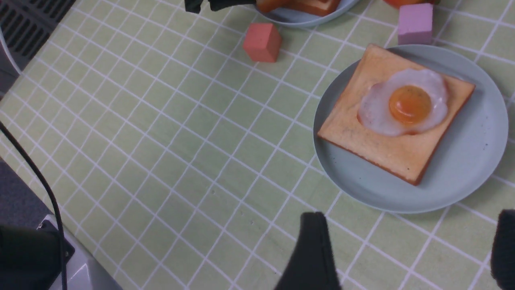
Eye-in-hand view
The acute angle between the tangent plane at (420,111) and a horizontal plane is 31 deg.
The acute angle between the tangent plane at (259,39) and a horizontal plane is 0 deg.
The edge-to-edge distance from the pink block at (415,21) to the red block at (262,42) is 14.8 cm.
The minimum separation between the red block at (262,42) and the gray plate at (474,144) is 9.2 cm.
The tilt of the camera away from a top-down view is 32 deg.
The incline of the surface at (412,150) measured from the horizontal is 9 deg.
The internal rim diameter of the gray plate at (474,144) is 17.8 cm.
